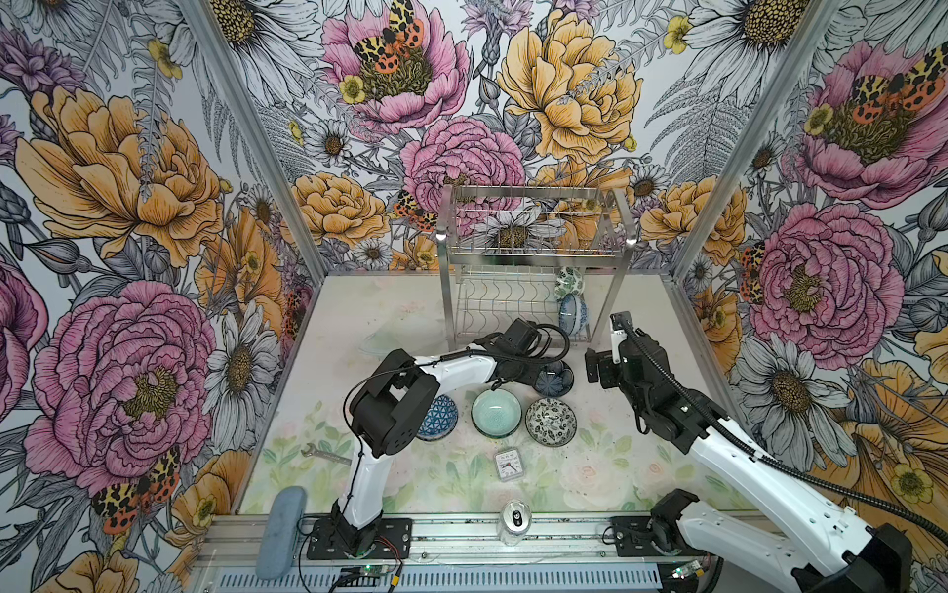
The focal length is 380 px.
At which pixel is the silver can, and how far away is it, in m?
(516, 516), 0.655 m
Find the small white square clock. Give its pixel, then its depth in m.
(509, 465), 0.826 m
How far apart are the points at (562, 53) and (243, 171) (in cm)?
76.4
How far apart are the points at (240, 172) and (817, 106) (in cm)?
123.7
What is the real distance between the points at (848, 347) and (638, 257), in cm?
61.6
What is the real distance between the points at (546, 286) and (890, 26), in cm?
82.2
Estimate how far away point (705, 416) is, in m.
0.531
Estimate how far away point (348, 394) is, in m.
0.514
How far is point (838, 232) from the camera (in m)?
0.720
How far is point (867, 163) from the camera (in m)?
0.666
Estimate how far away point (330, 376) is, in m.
0.974
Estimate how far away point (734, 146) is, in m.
0.952
